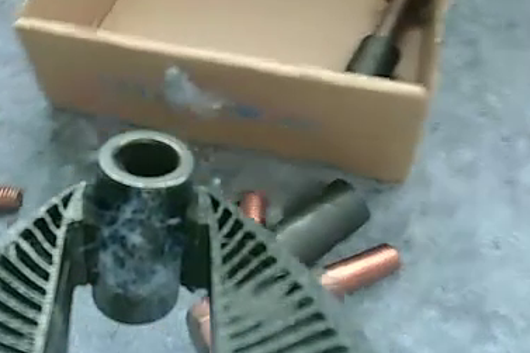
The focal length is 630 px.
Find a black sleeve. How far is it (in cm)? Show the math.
Location: (137, 238)
Opposite edges: (134, 324), (142, 130)
Span in the image = sqrt((142 - 134)^2 + (324 - 130)^2) = 194 px
Actual span ≈ 3.5 cm
Depth = focal length * actual span / span in the image = 630 * 3.5 / 194 = 11.4 cm
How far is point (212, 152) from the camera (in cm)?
25.4
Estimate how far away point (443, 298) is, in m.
0.204
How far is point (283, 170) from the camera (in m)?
0.244
